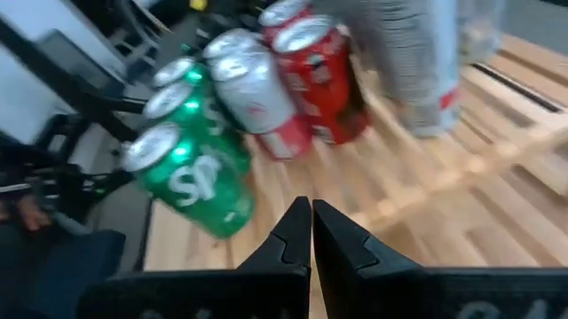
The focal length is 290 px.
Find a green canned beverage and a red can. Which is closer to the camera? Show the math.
Green canned beverage: pixel (182, 105), depth: about 27.5 cm
Red can: pixel (311, 45), depth: about 23.6 cm
Depths: 23.6 < 27.5
Closer to the camera: red can
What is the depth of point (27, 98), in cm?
263.4
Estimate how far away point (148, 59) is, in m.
2.75
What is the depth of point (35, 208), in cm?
71.9
